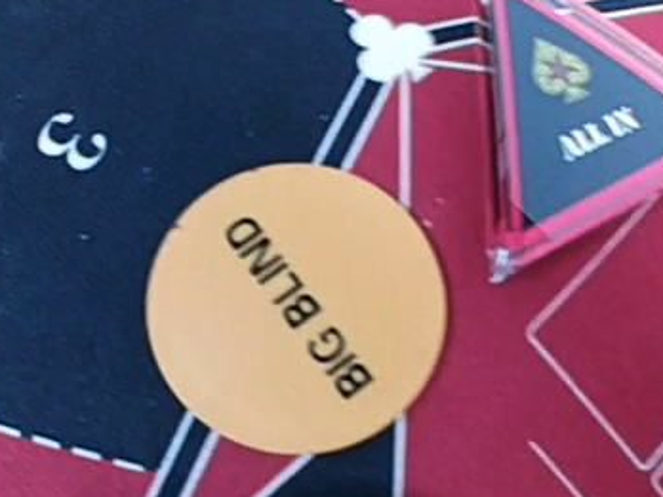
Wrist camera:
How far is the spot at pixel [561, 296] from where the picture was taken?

112 mm

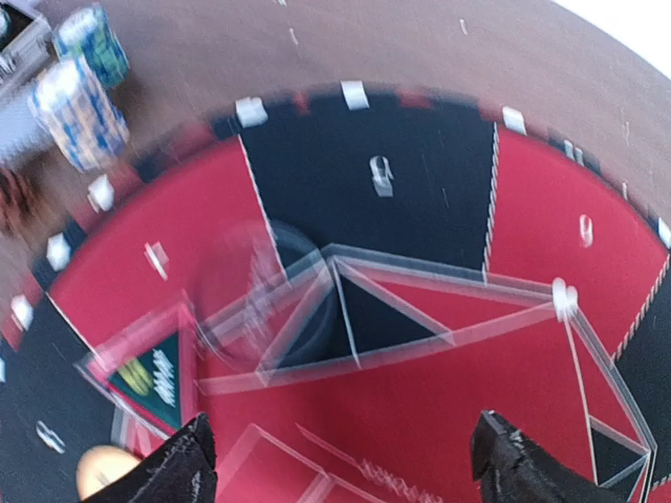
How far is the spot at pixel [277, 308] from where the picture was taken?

149 mm

